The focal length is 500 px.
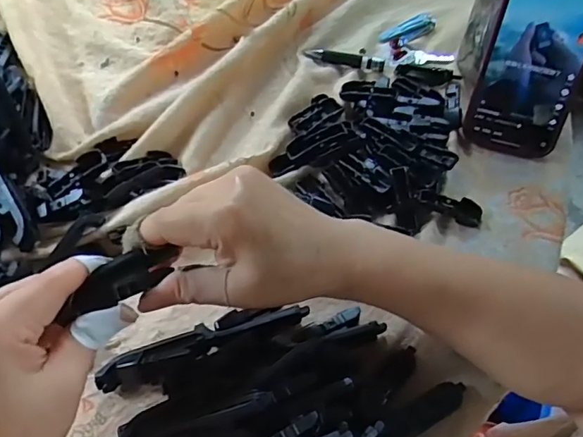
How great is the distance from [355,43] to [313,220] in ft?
1.007

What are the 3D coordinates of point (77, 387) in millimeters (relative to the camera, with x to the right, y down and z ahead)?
(-102, 81, 235)

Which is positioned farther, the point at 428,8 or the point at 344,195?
the point at 428,8

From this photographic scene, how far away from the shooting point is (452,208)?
385mm

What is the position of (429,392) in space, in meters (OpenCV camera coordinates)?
(0.086, 0.109, 0.299)

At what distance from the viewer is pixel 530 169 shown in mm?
411

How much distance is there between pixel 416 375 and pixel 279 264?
0.132m

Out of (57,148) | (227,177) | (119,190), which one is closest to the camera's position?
(227,177)

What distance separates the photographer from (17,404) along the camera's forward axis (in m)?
0.212

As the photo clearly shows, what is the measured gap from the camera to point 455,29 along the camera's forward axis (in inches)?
20.54

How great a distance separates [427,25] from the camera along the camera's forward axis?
1.723 feet

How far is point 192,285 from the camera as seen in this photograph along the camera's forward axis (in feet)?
0.854

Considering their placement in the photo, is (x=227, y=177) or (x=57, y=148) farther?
(x=57, y=148)

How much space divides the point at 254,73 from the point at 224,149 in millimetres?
94

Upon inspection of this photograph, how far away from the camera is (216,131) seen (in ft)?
1.437

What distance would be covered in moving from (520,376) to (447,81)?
29.1 centimetres

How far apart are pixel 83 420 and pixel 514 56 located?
1.354 ft

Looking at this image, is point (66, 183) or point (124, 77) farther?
point (124, 77)

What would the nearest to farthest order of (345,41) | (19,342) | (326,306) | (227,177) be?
(19,342), (227,177), (326,306), (345,41)

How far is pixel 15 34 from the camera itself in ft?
1.595

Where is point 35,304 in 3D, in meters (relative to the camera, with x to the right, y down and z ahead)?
(-0.117, 0.040, 0.229)

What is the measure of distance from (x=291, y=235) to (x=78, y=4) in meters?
0.435

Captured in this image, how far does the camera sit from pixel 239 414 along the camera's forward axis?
0.248 meters
